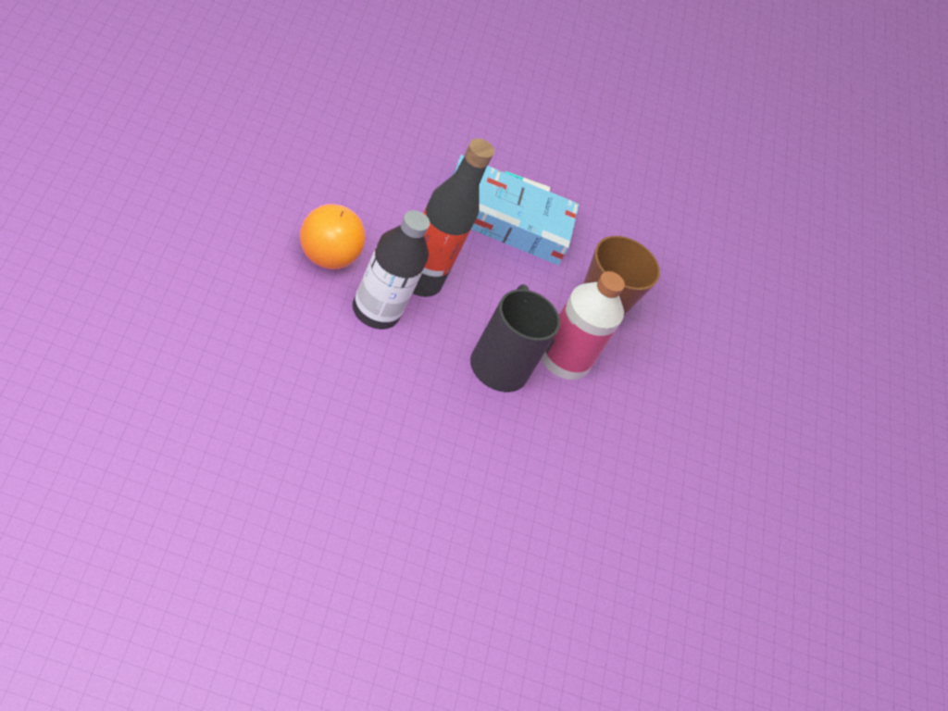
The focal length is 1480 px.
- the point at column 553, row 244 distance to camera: 1.92 m
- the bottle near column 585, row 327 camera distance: 1.75 m
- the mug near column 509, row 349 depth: 1.72 m
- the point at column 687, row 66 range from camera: 2.32 m
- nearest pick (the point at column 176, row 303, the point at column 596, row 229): the point at column 176, row 303
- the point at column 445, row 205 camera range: 1.72 m
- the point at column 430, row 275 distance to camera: 1.79 m
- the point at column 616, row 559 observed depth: 1.67 m
